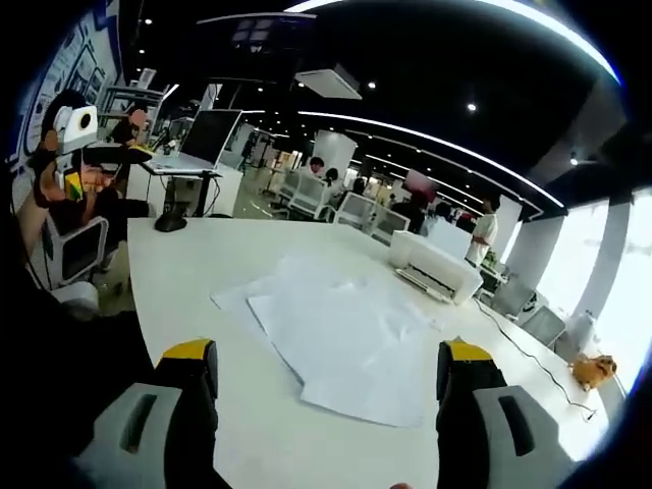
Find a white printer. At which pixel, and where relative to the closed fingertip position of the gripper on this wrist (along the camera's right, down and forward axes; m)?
[433, 267], offset (0.421, 0.024, 0.663)

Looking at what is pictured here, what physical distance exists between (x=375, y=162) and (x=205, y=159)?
5.469m

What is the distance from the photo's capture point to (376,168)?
17.636 feet

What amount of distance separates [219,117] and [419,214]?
2.401m

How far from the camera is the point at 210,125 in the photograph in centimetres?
66.7

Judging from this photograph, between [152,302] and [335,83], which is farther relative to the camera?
[335,83]

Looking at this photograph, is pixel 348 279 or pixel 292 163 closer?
pixel 348 279

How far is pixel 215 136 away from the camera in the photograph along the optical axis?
0.652 m

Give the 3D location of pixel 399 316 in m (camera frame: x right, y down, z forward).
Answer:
(0.185, 0.173, 0.502)

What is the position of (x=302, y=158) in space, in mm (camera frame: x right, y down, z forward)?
(-559, -2055, 4619)

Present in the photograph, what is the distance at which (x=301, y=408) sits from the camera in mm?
203

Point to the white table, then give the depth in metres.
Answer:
(194, 264), 0.383 metres

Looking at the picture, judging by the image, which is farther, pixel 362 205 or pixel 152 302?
pixel 362 205

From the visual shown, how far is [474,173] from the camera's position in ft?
13.948

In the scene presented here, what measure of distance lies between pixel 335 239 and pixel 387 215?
1830mm

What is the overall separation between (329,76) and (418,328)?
3305 millimetres

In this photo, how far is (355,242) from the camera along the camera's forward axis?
101.4 centimetres

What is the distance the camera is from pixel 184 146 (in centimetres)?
73.3

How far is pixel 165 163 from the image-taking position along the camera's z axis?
1.769ft

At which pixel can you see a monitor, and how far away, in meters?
(210, 132), 0.664 meters
